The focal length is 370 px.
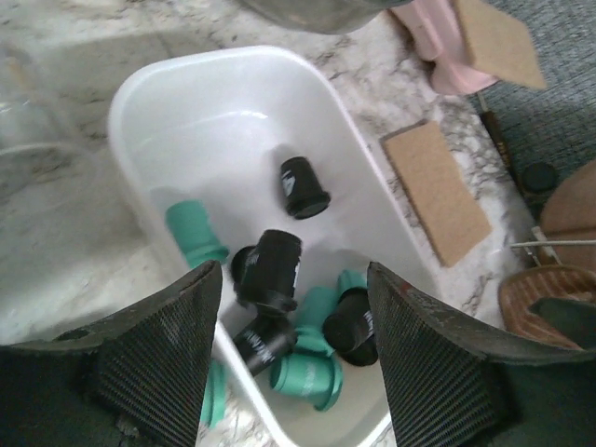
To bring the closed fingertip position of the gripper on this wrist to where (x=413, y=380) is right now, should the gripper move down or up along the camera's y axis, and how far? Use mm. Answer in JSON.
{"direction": "down", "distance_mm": 22}

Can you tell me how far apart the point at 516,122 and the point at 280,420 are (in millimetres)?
538

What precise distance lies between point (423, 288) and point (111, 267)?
21.8cm

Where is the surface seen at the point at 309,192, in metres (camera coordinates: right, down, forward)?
(0.009, -0.024, 0.268)

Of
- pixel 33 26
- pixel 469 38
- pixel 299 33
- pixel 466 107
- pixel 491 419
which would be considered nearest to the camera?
pixel 491 419

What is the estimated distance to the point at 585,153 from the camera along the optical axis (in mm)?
510

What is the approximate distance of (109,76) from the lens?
0.249 meters

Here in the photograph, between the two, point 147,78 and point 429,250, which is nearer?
point 147,78

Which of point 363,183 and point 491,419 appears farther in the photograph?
point 363,183

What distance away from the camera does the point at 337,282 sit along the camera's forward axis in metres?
0.302

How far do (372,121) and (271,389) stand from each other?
0.277 metres

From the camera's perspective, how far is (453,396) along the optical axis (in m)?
0.070

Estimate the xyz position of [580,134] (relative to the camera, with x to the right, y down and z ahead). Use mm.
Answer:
(397, -127, 506)

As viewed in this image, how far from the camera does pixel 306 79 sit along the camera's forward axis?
265 millimetres

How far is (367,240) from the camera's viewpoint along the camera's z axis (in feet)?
0.981

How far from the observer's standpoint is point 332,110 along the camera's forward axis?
269 millimetres

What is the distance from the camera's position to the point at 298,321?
0.253m

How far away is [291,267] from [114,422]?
0.170m

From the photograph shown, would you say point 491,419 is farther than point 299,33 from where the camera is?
No

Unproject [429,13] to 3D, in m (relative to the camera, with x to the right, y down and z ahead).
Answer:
(0.151, -0.241, 0.412)

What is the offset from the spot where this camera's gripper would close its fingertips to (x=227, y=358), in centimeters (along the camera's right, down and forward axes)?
(-2.8, 4.8, 2.8)

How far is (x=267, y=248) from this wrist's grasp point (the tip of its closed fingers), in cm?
8.1

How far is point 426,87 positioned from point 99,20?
365mm

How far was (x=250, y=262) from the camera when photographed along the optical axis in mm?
233

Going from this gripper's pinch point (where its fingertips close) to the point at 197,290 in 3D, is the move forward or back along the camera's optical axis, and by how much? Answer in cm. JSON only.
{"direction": "back", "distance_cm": 3.8}

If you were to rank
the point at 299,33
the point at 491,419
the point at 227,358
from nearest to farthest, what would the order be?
the point at 491,419
the point at 227,358
the point at 299,33

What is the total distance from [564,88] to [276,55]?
460mm
